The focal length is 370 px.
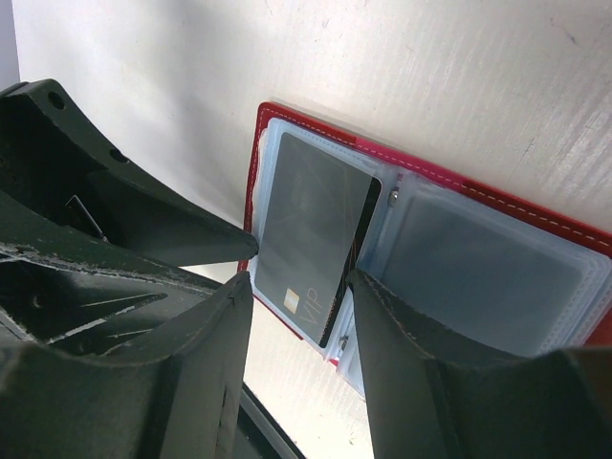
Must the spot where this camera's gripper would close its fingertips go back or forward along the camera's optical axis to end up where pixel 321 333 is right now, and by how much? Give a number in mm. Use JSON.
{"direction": "forward", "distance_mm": 22}

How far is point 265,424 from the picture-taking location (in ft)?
0.780

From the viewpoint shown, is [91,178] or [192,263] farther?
[192,263]

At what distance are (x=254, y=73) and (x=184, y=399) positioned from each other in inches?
6.14

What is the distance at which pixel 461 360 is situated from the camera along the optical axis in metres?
0.065

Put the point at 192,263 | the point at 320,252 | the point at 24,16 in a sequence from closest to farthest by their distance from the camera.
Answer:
the point at 320,252 < the point at 192,263 < the point at 24,16

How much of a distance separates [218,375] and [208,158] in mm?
156

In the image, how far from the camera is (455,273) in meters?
0.122

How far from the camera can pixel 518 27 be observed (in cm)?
10.3

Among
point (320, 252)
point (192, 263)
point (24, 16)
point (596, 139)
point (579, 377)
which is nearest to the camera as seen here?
point (579, 377)

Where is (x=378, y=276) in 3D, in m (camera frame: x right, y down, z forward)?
(0.028, 0.016, 0.145)

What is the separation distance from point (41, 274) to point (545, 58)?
7.18 inches

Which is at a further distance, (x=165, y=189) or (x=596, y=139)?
(x=165, y=189)

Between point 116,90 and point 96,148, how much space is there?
0.504 feet

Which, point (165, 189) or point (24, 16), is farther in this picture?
point (24, 16)

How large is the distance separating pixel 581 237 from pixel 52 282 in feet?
0.590

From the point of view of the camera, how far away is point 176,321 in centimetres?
9.3

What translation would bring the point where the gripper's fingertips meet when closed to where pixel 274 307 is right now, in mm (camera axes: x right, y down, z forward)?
(-15, 20, 44)

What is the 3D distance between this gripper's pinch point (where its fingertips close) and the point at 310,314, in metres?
0.032

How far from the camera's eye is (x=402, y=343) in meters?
0.079

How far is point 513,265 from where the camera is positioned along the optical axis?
0.109 metres

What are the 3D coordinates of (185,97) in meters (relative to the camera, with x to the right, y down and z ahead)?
(-0.074, -0.083, 0.224)

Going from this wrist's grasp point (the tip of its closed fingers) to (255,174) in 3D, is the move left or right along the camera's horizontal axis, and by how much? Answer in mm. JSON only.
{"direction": "left", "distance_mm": 25}

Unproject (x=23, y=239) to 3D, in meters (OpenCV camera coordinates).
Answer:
(-0.094, 0.002, 0.122)

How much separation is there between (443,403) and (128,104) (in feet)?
0.981

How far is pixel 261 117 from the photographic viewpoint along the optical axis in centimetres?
17.9

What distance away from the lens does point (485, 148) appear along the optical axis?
0.115 metres
